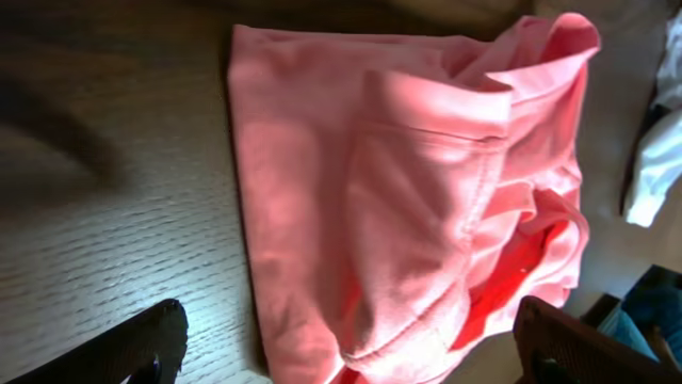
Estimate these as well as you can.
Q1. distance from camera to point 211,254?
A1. About 14.9 cm

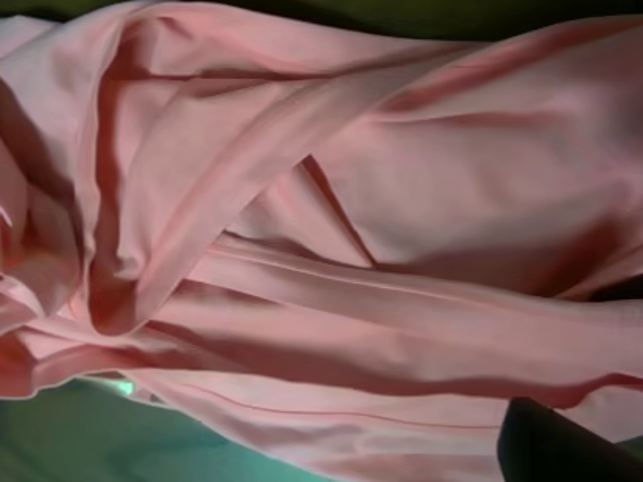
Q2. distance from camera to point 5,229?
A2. About 20.3 cm

